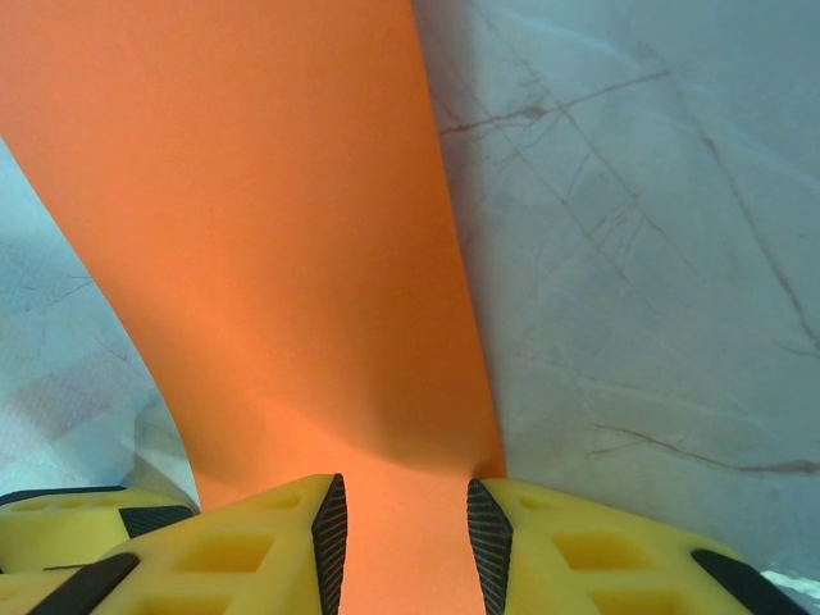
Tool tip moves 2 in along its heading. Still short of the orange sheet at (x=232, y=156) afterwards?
no

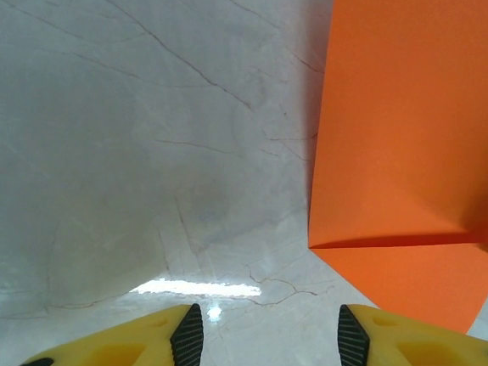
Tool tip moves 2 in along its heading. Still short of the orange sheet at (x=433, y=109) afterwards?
yes

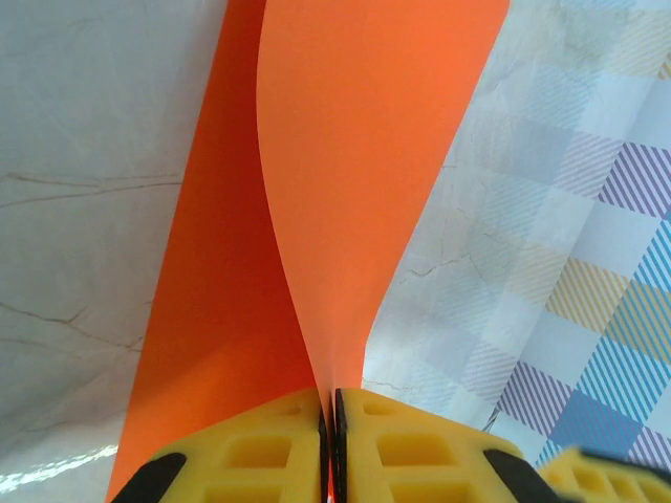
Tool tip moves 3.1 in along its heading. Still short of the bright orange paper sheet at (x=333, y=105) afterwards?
no

